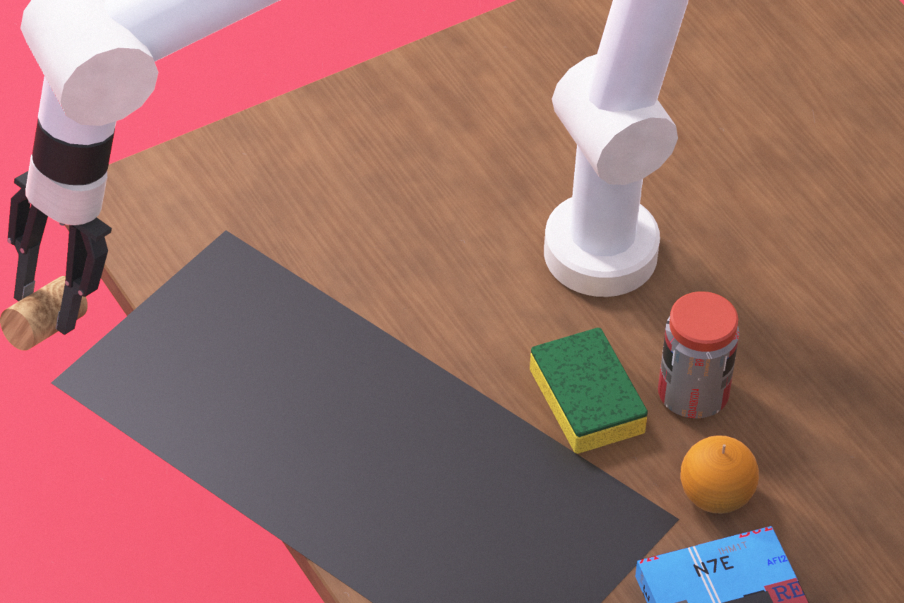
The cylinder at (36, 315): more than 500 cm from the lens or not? No
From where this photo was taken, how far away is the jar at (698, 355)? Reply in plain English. It's roughly 271 cm from the lens.
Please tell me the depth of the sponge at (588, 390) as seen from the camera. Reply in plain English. The camera is 276 cm from the sponge at (588, 390).
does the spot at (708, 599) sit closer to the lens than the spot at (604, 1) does Yes
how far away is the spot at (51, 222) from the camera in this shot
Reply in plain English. Close to 381 cm.
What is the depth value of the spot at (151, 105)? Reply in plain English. I'd estimate 395 cm.
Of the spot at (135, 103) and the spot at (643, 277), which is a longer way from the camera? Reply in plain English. The spot at (643, 277) is further.
